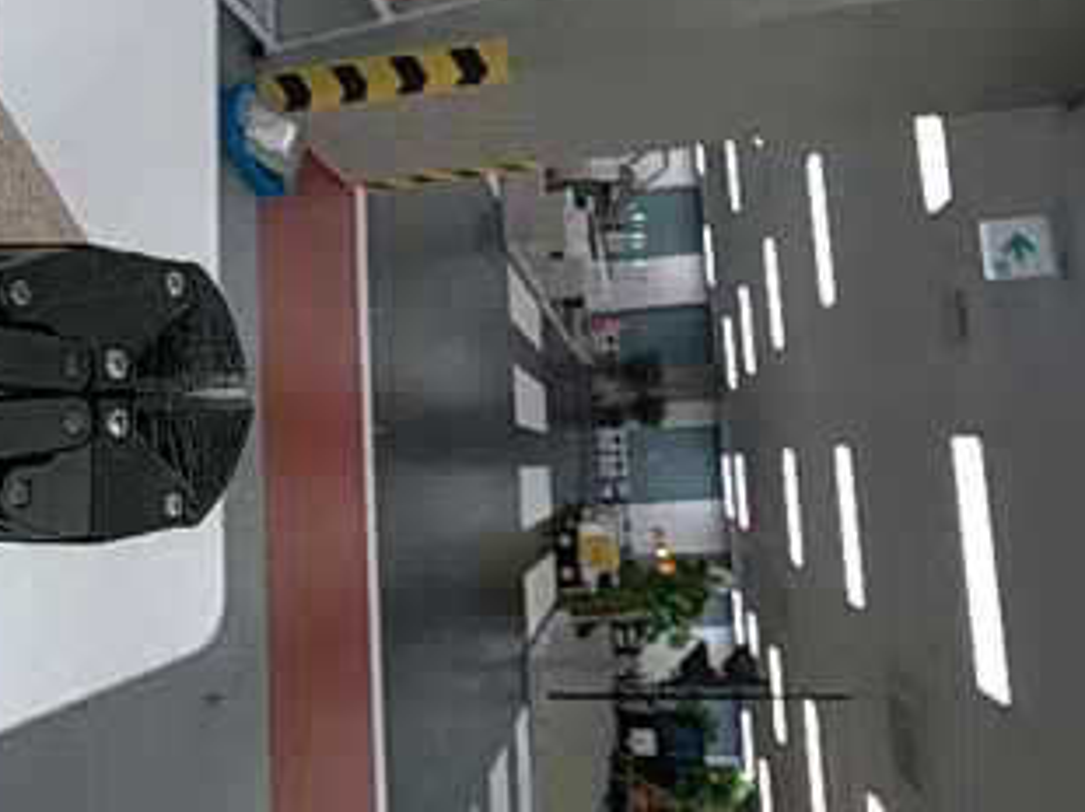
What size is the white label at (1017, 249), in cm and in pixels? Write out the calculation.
True size ≈ 22.0 cm
Endpoints: (1013, 217), (1021, 276)
Size in the image = √((1021 - 1013)² + (276 - 217)²) = 60 px
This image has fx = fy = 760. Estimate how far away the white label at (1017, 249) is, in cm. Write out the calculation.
Depth = focal length × true size / size in the image = 760 × 22.0 / 60 = 278.7 cm
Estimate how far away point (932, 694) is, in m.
4.486
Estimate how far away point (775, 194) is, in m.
8.071
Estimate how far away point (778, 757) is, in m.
9.880
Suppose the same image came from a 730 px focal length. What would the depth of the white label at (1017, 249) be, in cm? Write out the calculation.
Depth = focal length × true size / size in the image = 730 × 22.0 / 60 = 267.7 cm
